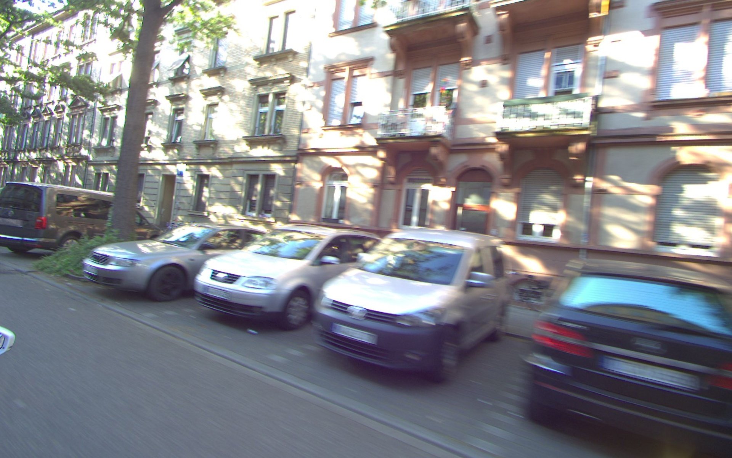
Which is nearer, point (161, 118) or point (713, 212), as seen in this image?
point (713, 212)

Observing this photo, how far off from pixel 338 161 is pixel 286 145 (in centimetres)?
291

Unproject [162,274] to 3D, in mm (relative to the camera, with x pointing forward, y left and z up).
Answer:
(6581, 3579, -592)

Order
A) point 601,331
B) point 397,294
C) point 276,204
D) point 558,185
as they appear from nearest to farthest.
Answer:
point 601,331 → point 397,294 → point 558,185 → point 276,204

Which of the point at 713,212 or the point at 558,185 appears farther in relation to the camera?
the point at 558,185

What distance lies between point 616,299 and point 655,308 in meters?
0.26

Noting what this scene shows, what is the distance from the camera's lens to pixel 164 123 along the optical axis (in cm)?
2077

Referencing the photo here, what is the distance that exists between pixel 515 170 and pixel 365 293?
8386mm

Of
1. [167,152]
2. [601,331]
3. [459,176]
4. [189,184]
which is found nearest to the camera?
[601,331]

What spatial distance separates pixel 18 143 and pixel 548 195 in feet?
136

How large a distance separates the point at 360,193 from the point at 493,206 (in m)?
4.69

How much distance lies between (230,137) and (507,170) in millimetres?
12802

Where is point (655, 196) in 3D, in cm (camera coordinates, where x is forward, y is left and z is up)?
(922, -707, 101)

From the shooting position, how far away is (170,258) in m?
6.69

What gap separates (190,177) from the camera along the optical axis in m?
19.2

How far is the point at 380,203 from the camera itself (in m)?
13.3

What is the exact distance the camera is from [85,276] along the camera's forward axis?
21.4 feet

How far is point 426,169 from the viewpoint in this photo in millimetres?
12572

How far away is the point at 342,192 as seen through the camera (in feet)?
57.7

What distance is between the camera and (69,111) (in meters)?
26.8

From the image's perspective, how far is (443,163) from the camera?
11.9 metres

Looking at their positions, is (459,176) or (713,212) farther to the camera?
(459,176)

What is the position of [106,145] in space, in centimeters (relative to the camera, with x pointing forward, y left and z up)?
(2384, 1656, 567)
